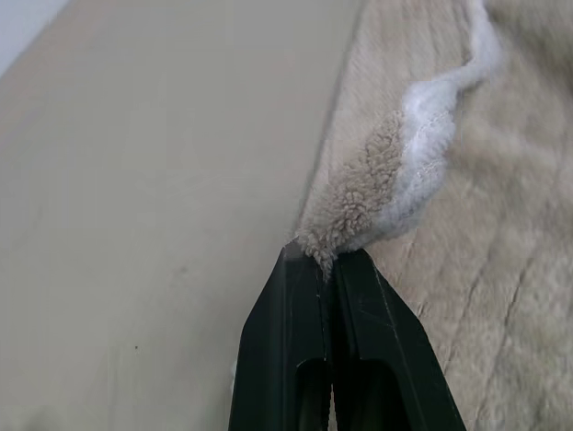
**Question:** whats closer to the camera pixel x=442, y=253 or pixel x=351, y=238
**Answer:** Pixel x=351, y=238

**Question:** Pixel x=564, y=239 vs pixel x=315, y=241: how much deeper into the scene is the first?
**Answer:** 2.1 centimeters

**Question:** Depth of pixel x=302, y=331 from the viewer?
**Answer:** 6.2 centimeters

**Question:** Work out how far pixel x=416, y=249 is from the camera's viewpoint.
**Answer:** 10.1 centimeters

**Question:** What depth does the camera see pixel x=359, y=320 at?
**Answer:** 6.4 centimeters

**Question:** Can you estimate how far pixel x=315, y=241 is from pixel x=351, y=238?
**Answer:** 0.8 centimeters

**Question:** How much is the distance from pixel x=302, y=331 to pixel x=442, y=253?
**Answer:** 5.7 centimeters

